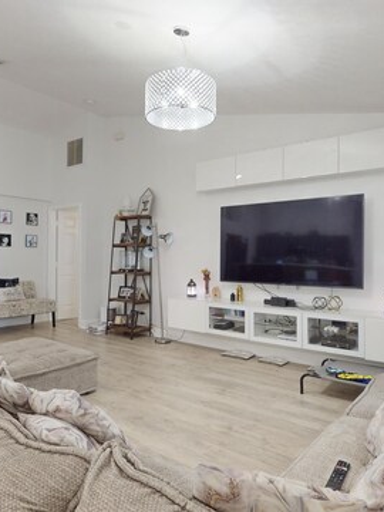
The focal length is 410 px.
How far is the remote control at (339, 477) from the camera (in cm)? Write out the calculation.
Edges: (345, 460), (332, 489)
Actual size across the line of sight ~ 11.3 cm
Size in pixels = sqrt((345 - 332)**2 + (489 - 460)**2) = 32 px
Depth = focal length * actual size / size in pixels = 410 * 11.3 / 32 = 144.8 cm
